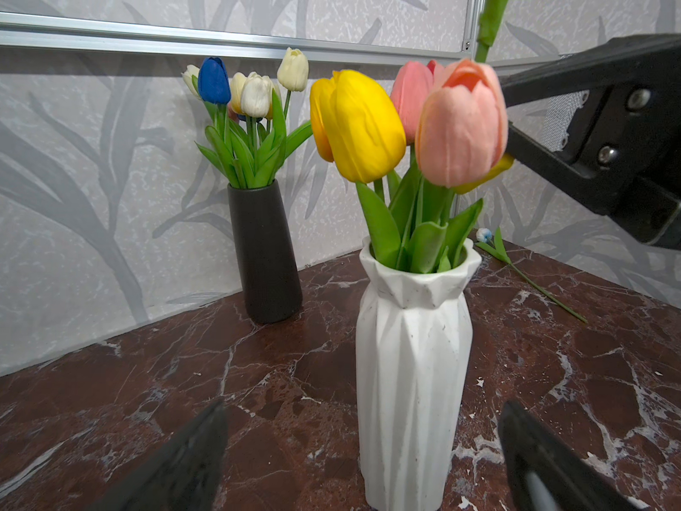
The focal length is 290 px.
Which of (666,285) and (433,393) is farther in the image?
(666,285)

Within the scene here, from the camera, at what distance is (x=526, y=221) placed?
0.700 meters

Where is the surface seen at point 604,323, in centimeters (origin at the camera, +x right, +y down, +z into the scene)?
(43.5, 10.5, 43.5)

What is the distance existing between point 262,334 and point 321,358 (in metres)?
0.111

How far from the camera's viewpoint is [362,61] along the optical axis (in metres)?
0.552

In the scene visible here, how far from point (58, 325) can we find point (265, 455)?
41.6cm

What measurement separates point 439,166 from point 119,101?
511 millimetres

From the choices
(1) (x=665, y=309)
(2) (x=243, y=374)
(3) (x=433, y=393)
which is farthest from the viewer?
(1) (x=665, y=309)

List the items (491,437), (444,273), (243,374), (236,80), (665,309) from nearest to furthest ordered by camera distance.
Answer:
1. (444,273)
2. (491,437)
3. (236,80)
4. (243,374)
5. (665,309)

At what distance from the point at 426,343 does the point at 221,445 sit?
0.111 metres

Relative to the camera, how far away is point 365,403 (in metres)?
0.212

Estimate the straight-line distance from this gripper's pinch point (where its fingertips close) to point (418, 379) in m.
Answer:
0.087

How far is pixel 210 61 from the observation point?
0.322 metres

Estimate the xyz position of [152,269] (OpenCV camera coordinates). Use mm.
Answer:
(-328, 24, 532)

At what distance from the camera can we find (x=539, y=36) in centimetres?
58.1

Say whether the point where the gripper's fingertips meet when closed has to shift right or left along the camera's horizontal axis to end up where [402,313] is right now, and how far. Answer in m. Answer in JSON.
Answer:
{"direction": "right", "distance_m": 0.030}

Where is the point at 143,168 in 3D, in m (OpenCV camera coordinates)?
(-0.307, -0.127, 0.477)

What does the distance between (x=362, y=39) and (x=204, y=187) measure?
0.413m

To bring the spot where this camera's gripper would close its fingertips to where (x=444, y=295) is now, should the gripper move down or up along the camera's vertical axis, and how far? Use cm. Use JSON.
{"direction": "up", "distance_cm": 3.0}

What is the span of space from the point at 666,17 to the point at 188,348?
0.915 meters

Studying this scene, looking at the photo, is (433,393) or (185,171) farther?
(185,171)

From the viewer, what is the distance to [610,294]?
496mm

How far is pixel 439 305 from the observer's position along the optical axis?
160 millimetres

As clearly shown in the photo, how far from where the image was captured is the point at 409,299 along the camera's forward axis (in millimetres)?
158

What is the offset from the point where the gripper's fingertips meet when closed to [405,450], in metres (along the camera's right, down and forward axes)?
(0.040, 0.078, 0.104)

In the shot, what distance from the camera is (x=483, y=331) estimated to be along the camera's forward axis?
44.4cm
